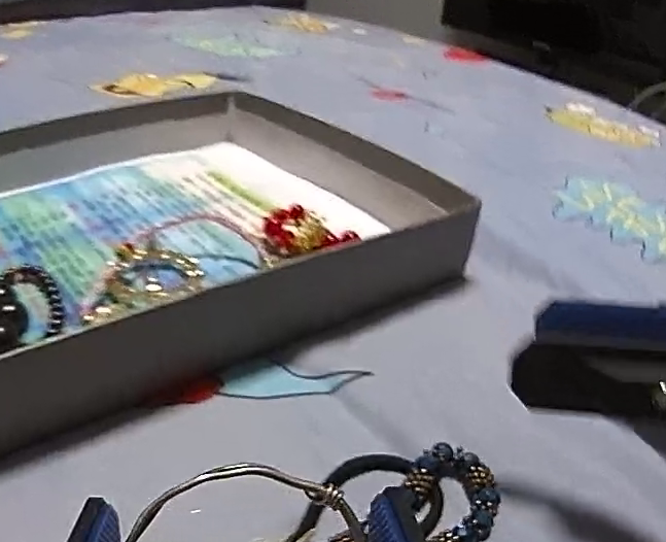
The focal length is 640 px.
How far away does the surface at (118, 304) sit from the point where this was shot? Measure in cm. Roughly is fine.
Estimated at 23 cm.

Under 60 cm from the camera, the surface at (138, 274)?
Yes.

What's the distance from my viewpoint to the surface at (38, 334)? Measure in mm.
Looks like 205 mm.

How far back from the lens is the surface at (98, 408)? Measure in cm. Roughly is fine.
17 cm or so.

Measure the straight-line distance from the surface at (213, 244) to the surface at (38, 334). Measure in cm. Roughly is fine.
About 10 cm.

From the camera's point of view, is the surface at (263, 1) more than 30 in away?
Yes.

